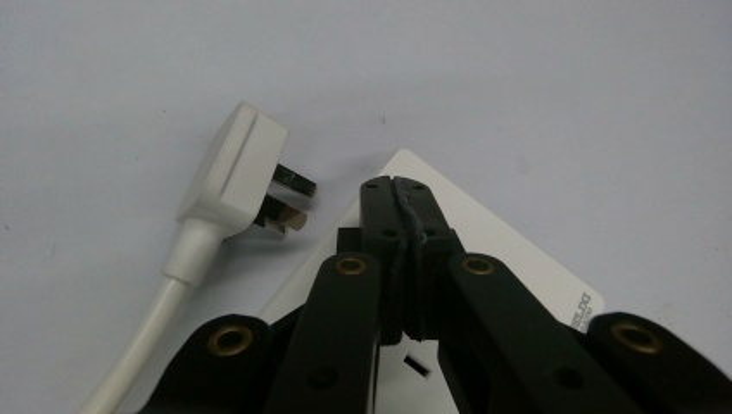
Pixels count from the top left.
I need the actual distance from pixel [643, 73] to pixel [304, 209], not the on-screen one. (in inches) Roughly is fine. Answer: 8 in
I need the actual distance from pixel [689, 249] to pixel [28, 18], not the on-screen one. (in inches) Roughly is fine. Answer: 11 in
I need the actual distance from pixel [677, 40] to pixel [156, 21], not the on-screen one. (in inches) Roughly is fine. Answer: 11 in
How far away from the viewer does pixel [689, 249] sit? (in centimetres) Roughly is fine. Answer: 16 cm
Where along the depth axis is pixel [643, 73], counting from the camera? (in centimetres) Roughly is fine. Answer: 20 cm
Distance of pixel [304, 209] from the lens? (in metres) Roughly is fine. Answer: 0.14 m
